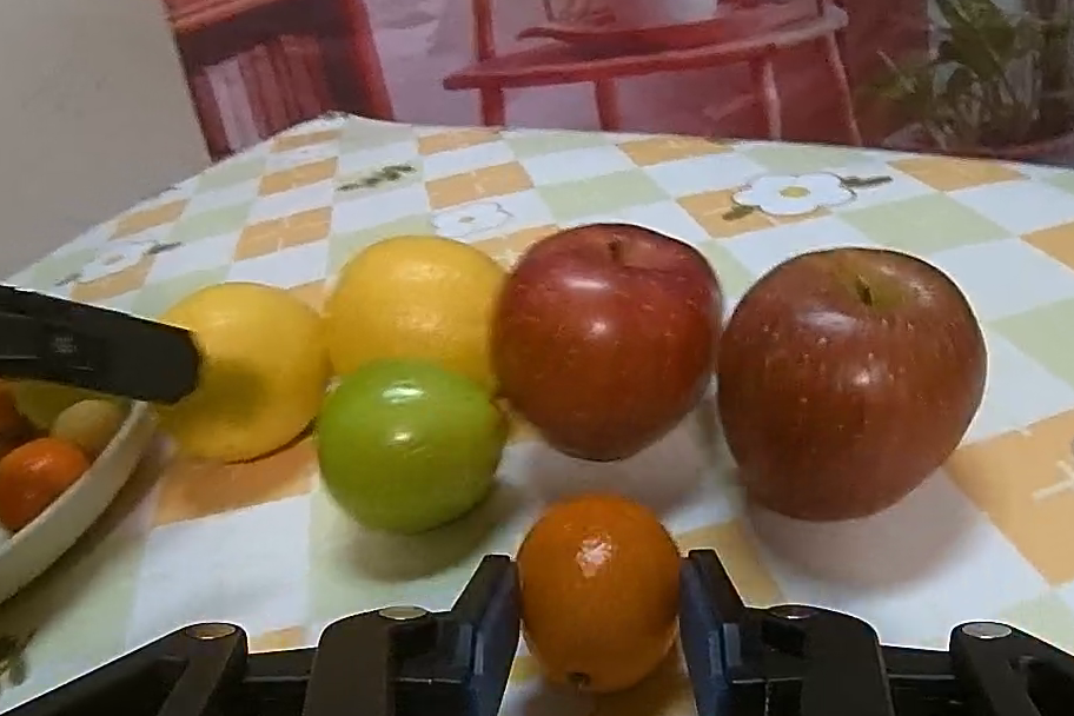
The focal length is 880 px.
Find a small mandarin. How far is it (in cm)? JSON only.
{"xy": [600, 594], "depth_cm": 13.3}
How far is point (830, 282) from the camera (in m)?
0.19
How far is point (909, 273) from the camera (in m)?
0.20
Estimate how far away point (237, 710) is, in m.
0.08
